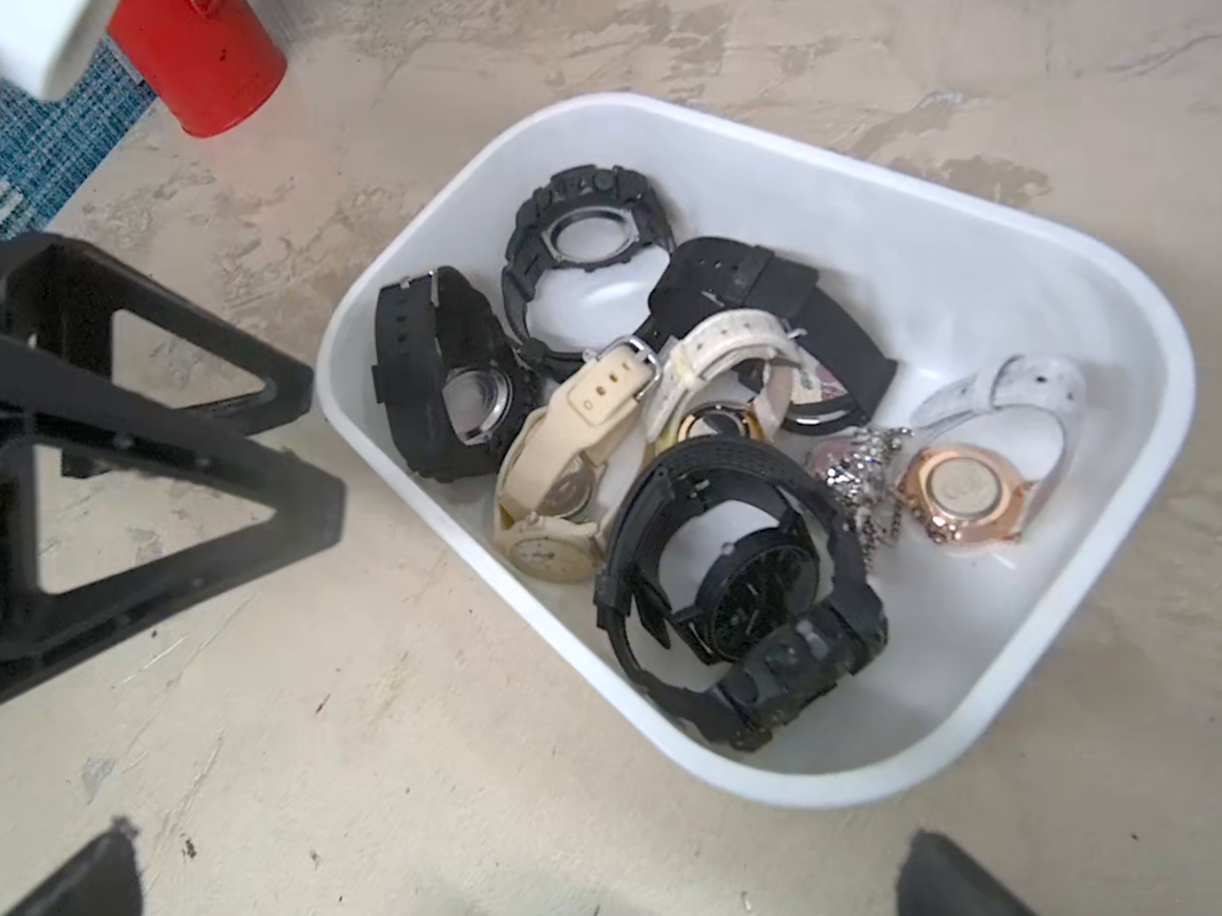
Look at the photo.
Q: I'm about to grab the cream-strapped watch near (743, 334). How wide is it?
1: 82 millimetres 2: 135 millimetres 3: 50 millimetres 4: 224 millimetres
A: 3
